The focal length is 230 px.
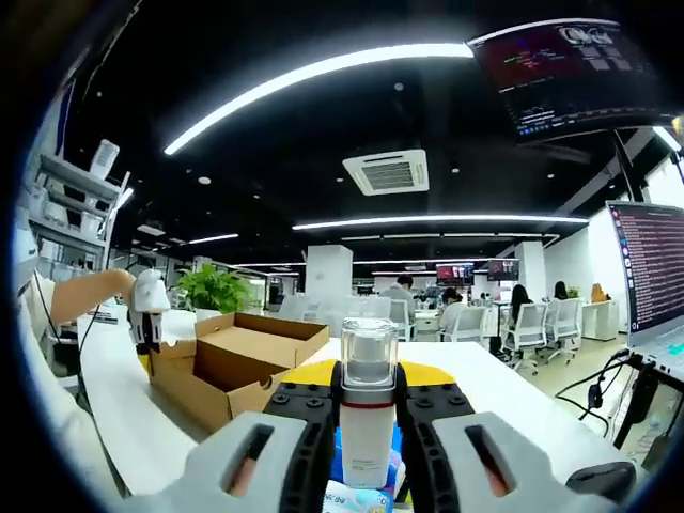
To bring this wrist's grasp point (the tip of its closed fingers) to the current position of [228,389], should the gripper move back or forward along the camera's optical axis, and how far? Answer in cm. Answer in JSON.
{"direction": "forward", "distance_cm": 23.2}

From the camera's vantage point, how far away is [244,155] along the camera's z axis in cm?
245.8

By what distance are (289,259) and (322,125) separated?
12.139 feet

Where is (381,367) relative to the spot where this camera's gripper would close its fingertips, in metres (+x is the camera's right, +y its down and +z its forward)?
(-0.002, -0.005, -0.031)

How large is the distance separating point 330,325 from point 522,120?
1324 millimetres

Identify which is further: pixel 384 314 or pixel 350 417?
pixel 384 314

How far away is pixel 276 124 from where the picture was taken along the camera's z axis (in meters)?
2.032

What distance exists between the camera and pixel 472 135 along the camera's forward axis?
201.8 centimetres

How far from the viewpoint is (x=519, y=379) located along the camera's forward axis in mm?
400

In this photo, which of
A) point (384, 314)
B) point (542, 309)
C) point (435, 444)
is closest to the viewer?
point (435, 444)

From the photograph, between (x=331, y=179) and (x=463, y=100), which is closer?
(x=463, y=100)

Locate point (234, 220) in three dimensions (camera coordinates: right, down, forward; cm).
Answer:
(-265.6, -83.2, 419.9)

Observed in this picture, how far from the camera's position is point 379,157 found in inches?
90.84

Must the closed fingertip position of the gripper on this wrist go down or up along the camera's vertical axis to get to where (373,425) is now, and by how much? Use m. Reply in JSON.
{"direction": "down", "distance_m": 0.024}

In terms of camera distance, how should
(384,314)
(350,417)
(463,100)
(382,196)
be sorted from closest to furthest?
(350,417)
(384,314)
(463,100)
(382,196)

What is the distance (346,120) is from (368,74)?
0.617 metres

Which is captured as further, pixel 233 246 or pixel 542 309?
pixel 233 246

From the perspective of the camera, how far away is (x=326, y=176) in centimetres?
301.3

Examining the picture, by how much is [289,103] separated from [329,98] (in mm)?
416

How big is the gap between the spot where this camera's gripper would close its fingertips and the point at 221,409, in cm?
22.8

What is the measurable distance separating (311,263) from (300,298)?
10.642 feet

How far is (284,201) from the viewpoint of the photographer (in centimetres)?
364.3

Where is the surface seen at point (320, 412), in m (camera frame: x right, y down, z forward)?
(-0.014, 0.052, 0.063)

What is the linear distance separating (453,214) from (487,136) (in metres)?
1.994

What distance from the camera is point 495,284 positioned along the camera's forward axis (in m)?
3.220

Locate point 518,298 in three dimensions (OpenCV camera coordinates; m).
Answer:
(2.022, 0.494, 2.328)

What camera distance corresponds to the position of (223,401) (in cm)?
19.0
